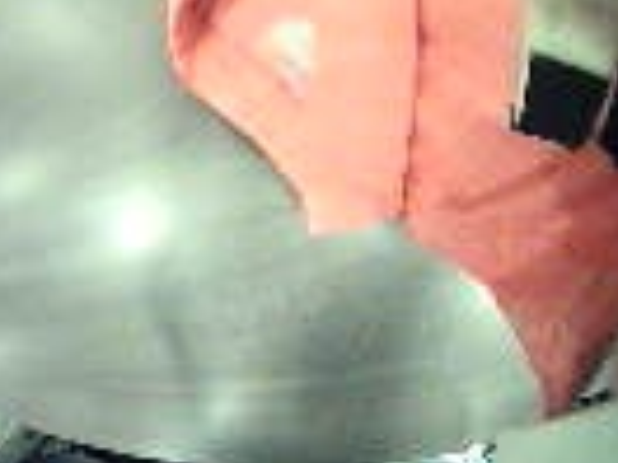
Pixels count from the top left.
The estimated depth of pixel (292, 381) from the camera is 28.0 centimetres.
Checking pixel (278, 53) against pixel (208, 166), the one with less depth is pixel (278, 53).
The actual distance between pixel (269, 282) and pixel (339, 151) is close to 10.5 centimetres.
In this image, the depth of pixel (269, 282) is roughly 25.7 centimetres.
Pixel (390, 184) appears at a camera distance of 20.9 centimetres.
Looking through the camera, pixel (339, 151) is about 20.7 centimetres away.
